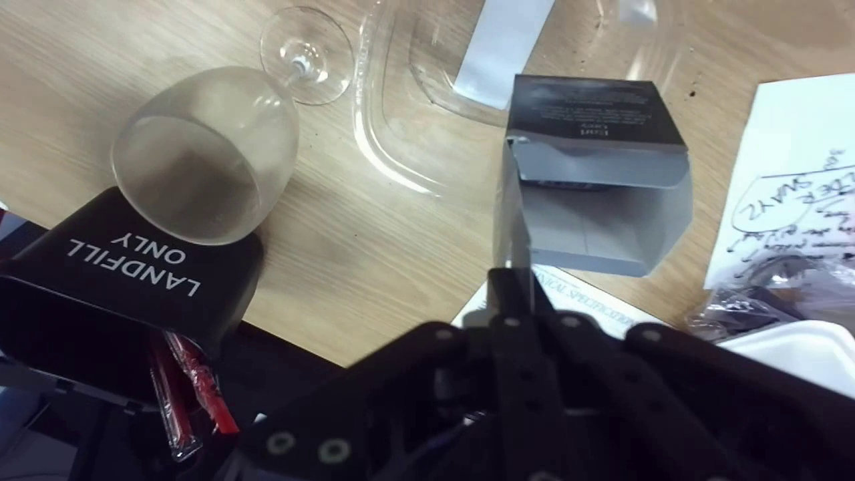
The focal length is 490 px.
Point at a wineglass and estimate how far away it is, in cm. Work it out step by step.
Location: (203, 151)
Opposite edges: (199, 73), (289, 178)
Size in the image = √((289 − 199)² + (178 − 73)²) = 138 px
Actual size ≈ 7.0 cm
Depth = focal length × actual size ÷ size in the image = 490 × 7.0 ÷ 138 = 24.9 cm
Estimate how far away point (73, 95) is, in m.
0.458
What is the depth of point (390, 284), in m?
0.566
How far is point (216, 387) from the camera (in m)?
0.399
